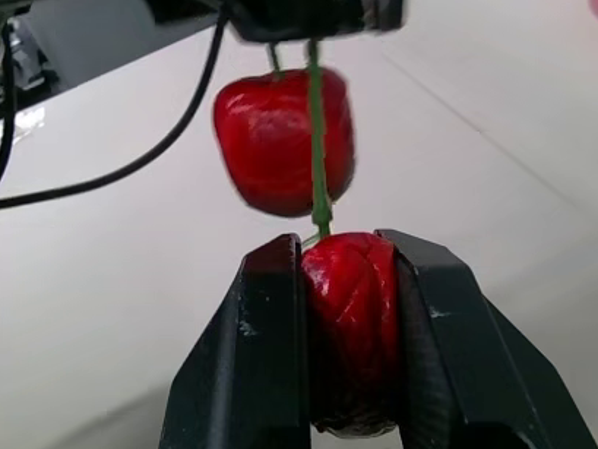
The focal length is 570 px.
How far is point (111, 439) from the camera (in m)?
0.33
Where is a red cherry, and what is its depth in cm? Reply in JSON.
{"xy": [354, 364], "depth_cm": 7.3}
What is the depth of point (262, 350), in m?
0.06
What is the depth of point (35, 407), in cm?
36.1
